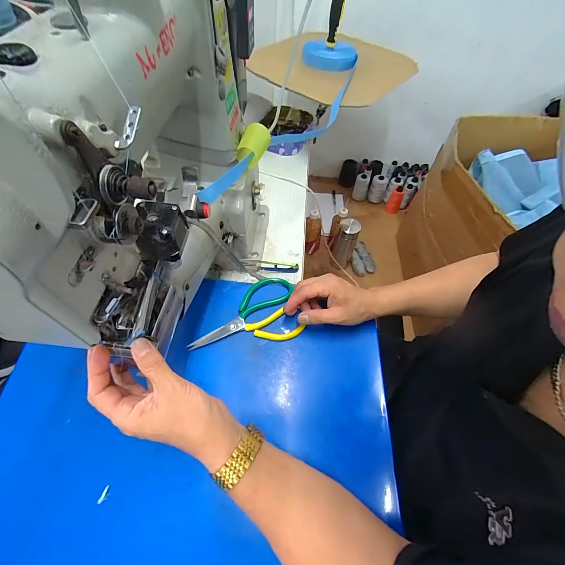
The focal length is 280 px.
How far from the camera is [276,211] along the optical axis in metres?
0.655

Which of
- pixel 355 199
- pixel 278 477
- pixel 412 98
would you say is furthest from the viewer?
pixel 355 199

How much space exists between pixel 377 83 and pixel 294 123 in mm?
263

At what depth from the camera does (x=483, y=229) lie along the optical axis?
1.920 ft

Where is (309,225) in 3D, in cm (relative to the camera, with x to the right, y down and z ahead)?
(9.7, -20.5, 100.3)

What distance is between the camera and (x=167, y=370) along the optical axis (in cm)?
27.0

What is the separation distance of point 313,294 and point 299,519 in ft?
0.862

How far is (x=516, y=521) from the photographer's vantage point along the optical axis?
191mm

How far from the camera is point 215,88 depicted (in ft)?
1.070

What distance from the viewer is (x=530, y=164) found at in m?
0.776

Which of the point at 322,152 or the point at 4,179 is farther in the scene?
the point at 322,152

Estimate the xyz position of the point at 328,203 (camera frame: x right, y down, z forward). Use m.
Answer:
(0.210, -0.356, 1.266)

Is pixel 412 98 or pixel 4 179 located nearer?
pixel 4 179

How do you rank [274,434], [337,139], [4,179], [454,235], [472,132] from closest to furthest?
[4,179]
[274,434]
[454,235]
[472,132]
[337,139]

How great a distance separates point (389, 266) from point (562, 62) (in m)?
0.782

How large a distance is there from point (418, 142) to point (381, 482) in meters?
1.278

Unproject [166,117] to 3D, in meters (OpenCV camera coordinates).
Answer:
(-0.144, -0.205, 0.347)

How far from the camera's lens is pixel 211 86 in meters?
0.321

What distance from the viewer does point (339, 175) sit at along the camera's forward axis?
1.385 meters

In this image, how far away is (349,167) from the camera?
51.20 inches

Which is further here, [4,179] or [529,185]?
[529,185]

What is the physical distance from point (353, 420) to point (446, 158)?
0.720m

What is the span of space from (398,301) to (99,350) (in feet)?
1.300
